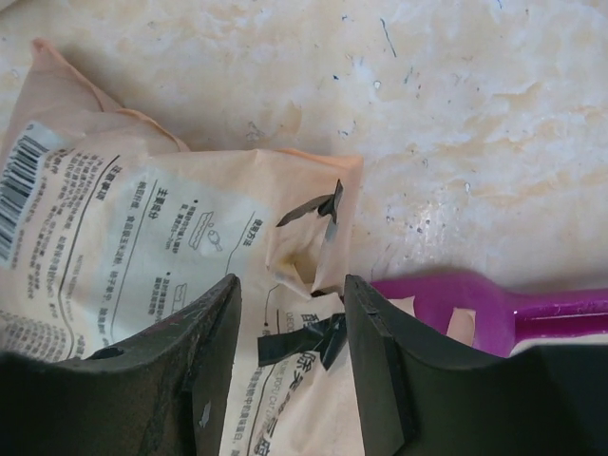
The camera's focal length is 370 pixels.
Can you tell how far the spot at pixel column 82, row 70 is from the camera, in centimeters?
24.2 centimeters from the camera.
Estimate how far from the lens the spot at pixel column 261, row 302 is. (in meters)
Estimated at 0.201 meters.
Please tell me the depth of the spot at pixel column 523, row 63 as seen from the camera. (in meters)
The depth is 0.219 meters.
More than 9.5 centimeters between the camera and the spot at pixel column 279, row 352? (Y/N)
Y
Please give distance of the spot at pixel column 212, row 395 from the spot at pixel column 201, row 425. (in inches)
Approximately 0.4 inches.
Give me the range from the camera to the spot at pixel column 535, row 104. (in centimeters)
About 22.1 centimeters from the camera.
